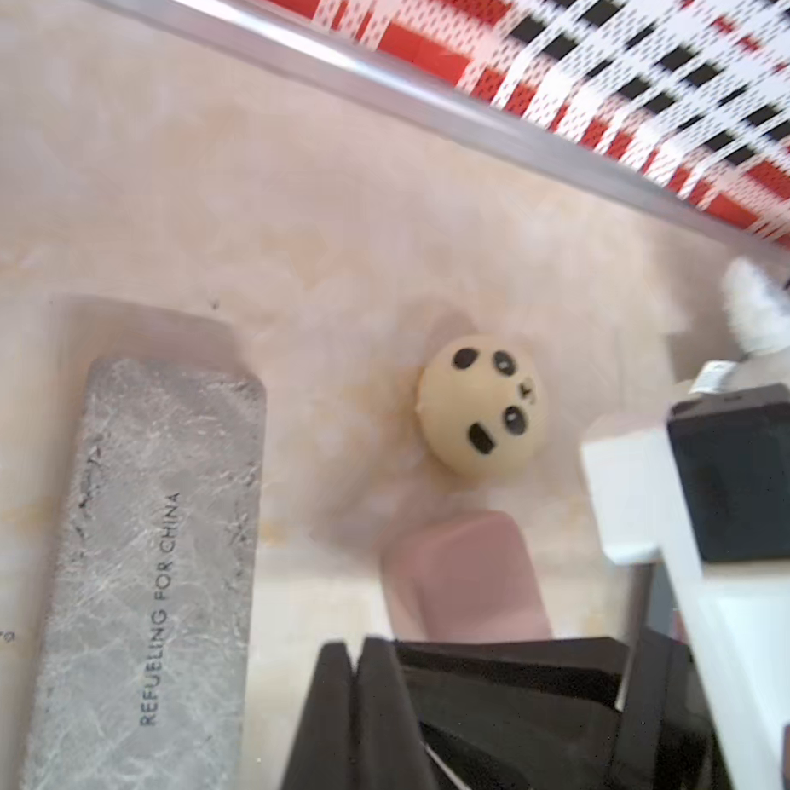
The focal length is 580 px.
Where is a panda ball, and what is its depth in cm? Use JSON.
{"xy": [481, 400], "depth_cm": 27.3}
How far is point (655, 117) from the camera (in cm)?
46.3
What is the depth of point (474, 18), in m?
0.376
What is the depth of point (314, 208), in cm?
30.1
